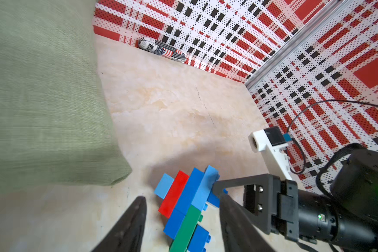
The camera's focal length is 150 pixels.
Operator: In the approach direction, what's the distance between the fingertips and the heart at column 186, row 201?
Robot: Approx. 8.0 cm.
